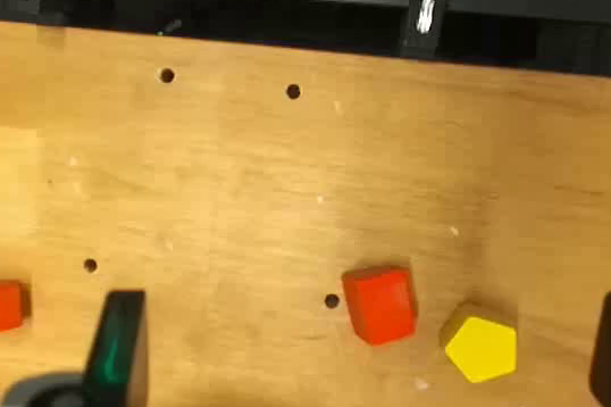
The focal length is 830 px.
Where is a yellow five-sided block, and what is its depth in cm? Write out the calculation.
Location: (482, 339)
Endpoints: (444, 349), (516, 349)
Apparent size = 516 - 444 = 72 px
Actual size ≈ 4.0 cm
Distance = focal length · actual size / apparent size = 830 · 4.0 / 72 = 46.1 cm
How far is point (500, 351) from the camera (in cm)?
47.8
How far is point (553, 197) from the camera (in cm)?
49.1
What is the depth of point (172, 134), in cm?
52.7
